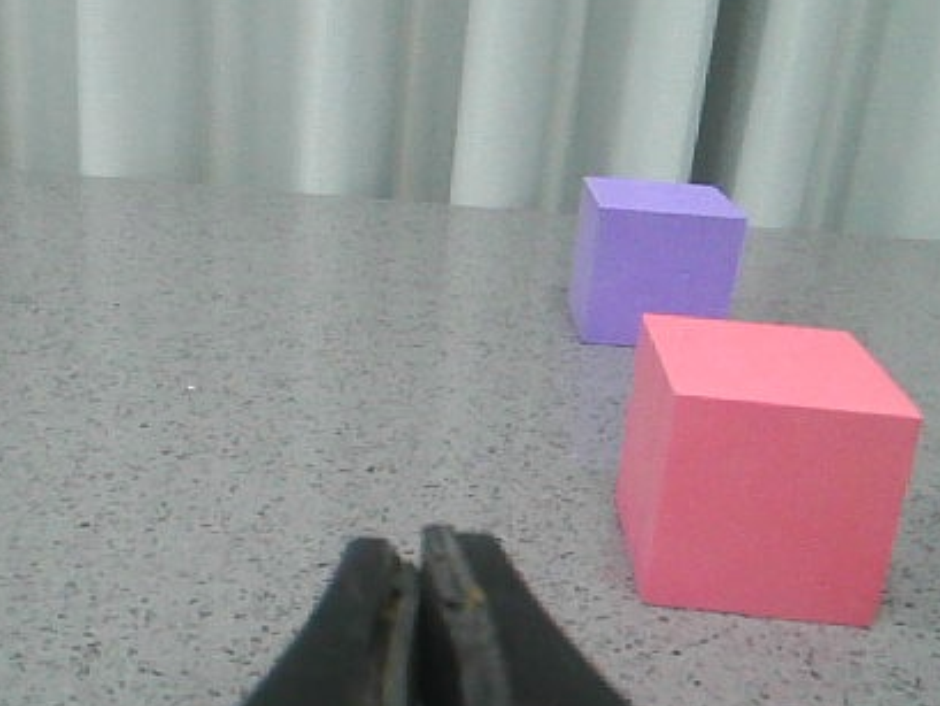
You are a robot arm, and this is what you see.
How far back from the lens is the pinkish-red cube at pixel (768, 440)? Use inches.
Looks like 11 in.
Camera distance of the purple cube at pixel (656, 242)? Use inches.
Maybe 18 in.
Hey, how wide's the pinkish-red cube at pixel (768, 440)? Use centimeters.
Somewhere near 8 cm.
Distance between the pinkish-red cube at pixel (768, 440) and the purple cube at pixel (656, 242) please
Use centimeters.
I get 20 cm.
